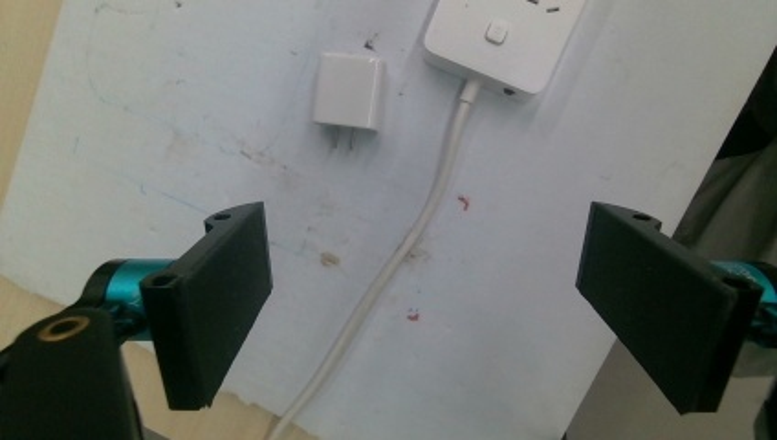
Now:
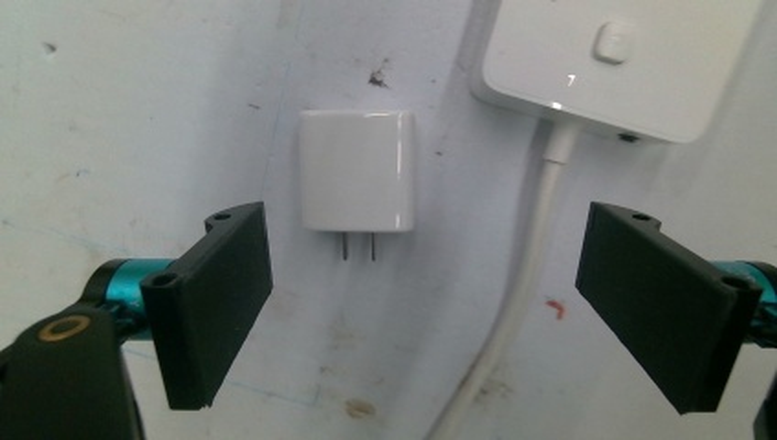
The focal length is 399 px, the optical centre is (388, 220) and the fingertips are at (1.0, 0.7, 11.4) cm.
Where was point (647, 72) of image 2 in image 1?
[515, 50]
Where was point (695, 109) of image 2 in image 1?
[541, 74]
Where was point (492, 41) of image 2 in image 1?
[430, 23]
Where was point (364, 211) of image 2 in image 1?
[349, 114]
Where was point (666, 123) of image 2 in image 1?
[525, 80]
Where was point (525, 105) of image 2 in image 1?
[449, 65]
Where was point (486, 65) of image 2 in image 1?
[426, 37]
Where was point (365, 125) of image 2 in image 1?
[356, 65]
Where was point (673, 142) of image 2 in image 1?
[529, 92]
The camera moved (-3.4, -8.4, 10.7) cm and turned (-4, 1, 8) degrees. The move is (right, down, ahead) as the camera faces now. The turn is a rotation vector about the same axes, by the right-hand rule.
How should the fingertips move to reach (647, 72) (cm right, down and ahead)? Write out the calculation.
In image 1: (515, 50)
Lens distortion: small
With the camera's turn undone = (515, 50) rotated by (4, -1, -8) degrees = (484, 1)
Parallax in x = 484 − 647 = -163 px
Pixels from centre = 484 − 388 = 96 px
Depth = (focal length × move right − pixels from centre × move ahead) / parallax = (399 × (-3.4) − 96 × 10.7) / (-163) = (-1356.6 − 1027.2) / (-163) = -2383.8 / (-163) = 14.6 cm
Right of the camera = (x − centre x) × depth / focal length = (647 − 388) × 14.6 / 399 = 9.5 cm
Down from the camera = (y − centre y) × depth / focal length = (72 − 220) × 14.6 / 399 = -5.4 cm
Offset = (right, down, depth) − fingertips = (9.5, -5.4, 14.6) − (1.0, 0.7, 11.4) = (8.5, -6.1, 3.2) cm
Would closing now pinch that exact spot? no
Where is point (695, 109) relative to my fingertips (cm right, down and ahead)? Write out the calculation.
In image 1: (541, 74)
Lens distortion: small
With the camera's turn undone = (541, 74) rotated by (4, -1, -8) degrees = (513, 22)
Parallax in x = 513 − 695 = -182 px
Pixels from centre = 513 − 388 = 125 px
Depth = (focal length × move right − pixels from centre × move ahead) / parallax = (399 × (-3.4) − 125 × 10.7) / (-182) = (-1356.6 − 1337.5) / (-182) = -2694.1 / (-182) = 14.8 cm
Right of the camera = (x − centre x) × depth / focal length = (695 − 388) × 14.8 / 399 = 11.4 cm
Down from the camera = (y − centre y) × depth / focal length = (109 − 220) × 14.8 / 399 = -4.1 cm
Offset = (right, down, depth) − fingertips = (11.4, -4.1, 14.8) − (1.0, 0.7, 11.4) = (10.4, -4.8, 3.4) cm
Would closing now pinch that exact spot? no
